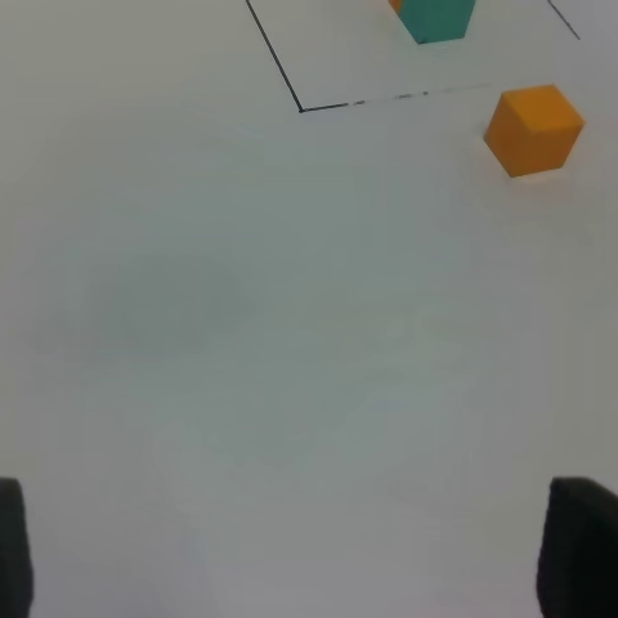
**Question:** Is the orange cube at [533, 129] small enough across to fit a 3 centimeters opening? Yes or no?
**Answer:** no

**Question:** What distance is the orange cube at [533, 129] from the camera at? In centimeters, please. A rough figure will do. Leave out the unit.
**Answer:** 47

